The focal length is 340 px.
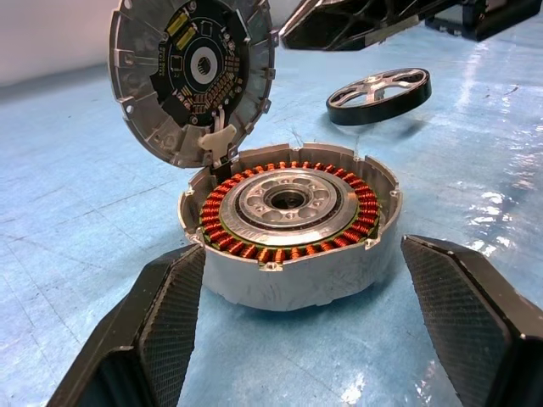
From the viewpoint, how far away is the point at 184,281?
3.41 inches

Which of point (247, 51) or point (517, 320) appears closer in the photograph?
point (517, 320)

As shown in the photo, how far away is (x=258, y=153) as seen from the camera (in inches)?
6.53

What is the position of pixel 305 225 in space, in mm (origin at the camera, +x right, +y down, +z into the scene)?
(12, 7, 123)

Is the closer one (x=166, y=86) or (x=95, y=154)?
(x=166, y=86)

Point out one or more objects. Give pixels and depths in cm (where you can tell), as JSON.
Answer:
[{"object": "silver hub", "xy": [288, 196], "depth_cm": 14.6}, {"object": "spoked rotor", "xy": [378, 96]}]

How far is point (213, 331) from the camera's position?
0.398ft

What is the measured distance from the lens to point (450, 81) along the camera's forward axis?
327mm

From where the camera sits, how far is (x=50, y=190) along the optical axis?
213 millimetres

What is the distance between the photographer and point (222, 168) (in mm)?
157

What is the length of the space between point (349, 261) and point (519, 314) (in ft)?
0.16

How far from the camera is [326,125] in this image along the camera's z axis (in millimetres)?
265

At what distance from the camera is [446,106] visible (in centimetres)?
28.0

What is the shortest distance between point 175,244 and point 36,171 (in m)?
0.15

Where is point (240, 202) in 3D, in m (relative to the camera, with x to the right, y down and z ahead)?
(-0.012, -0.002, 0.137)

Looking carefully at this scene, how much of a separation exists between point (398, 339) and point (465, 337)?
0.150 ft

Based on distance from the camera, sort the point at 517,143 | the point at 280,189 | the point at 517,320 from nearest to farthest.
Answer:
the point at 517,320 < the point at 280,189 < the point at 517,143
